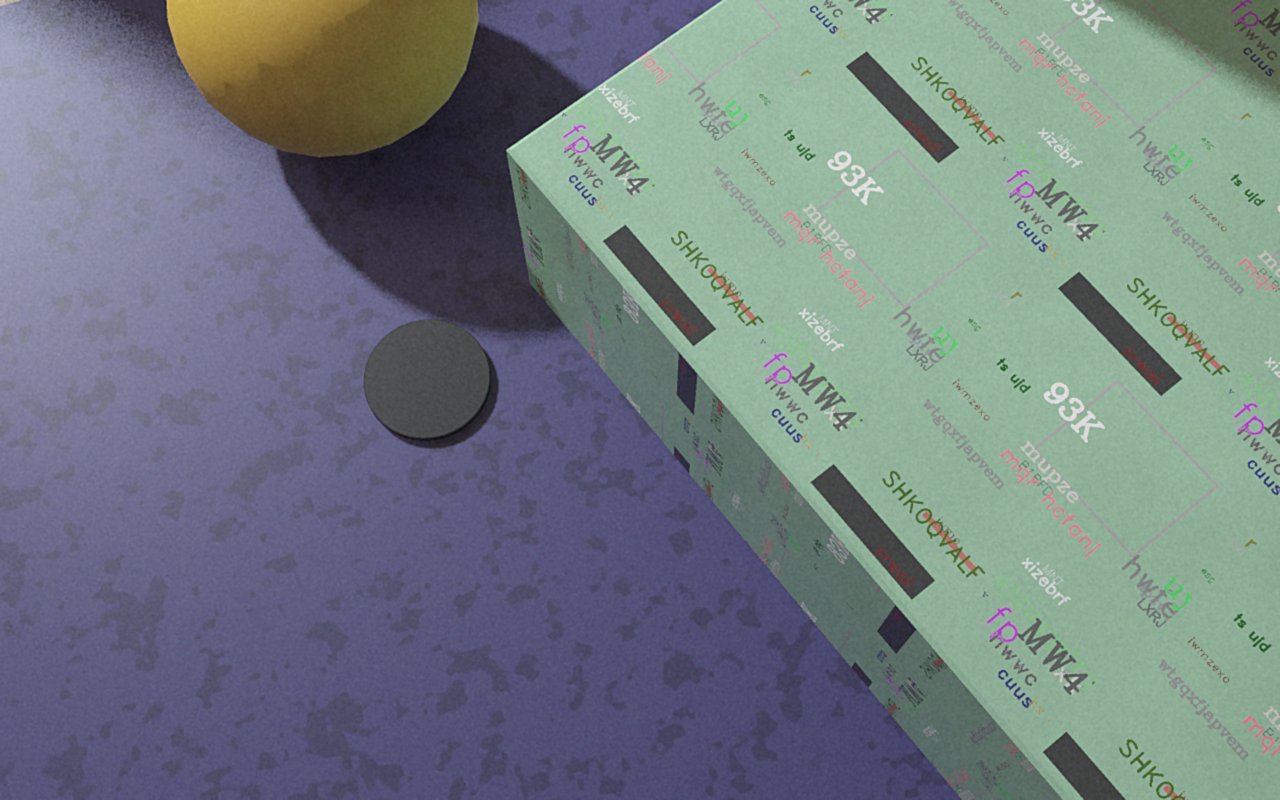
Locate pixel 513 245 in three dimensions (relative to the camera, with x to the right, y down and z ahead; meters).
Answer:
(-0.026, -0.032, 0.325)

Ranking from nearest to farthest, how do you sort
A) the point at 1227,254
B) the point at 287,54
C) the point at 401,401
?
the point at 1227,254 < the point at 287,54 < the point at 401,401

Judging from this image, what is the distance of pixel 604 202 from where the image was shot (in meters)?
0.264

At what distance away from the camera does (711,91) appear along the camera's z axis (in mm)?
270

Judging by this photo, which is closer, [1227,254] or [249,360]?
[1227,254]

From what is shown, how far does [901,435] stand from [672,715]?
0.077 m

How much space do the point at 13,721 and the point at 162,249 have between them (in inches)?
3.84

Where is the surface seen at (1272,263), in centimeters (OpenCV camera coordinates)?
(10.4, -2.2, 25.9)

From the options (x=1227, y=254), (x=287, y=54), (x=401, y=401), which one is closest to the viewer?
(x=1227, y=254)

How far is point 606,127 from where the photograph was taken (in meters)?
0.268

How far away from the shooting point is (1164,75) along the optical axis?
10.67 inches

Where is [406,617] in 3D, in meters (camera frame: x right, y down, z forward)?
(-0.044, 0.041, 0.300)

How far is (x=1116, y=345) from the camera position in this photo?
255mm

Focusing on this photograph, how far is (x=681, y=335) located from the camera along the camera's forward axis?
0.256 m

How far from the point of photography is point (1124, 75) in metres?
0.271

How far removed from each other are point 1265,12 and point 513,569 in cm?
16.8

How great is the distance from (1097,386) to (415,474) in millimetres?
131

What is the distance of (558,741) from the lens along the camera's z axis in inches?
11.49

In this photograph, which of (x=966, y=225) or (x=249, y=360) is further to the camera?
(x=249, y=360)

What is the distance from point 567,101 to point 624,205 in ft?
0.262

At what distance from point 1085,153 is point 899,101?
0.032 metres

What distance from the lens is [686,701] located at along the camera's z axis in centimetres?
29.4
